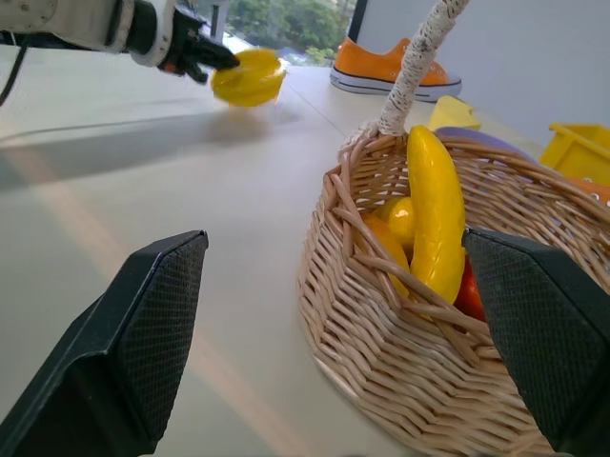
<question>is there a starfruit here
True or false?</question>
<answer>true</answer>
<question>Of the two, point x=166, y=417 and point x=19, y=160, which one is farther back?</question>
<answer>point x=19, y=160</answer>
